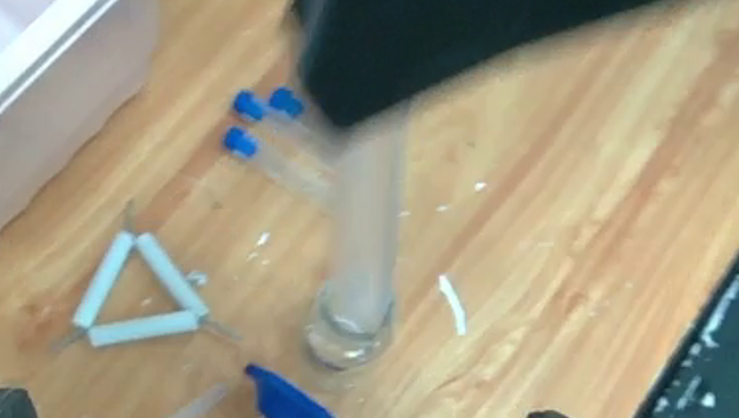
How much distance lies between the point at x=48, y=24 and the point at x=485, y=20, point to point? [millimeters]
I'd say 244 mm.
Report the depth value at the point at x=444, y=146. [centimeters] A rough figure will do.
Maybe 50 cm.
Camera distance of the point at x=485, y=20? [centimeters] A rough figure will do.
I'd estimate 12 cm.
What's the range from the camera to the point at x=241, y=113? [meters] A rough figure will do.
It's roughly 0.48 m from the lens.
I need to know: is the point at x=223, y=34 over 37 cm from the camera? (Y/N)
Y
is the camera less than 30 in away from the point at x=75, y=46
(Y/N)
Y
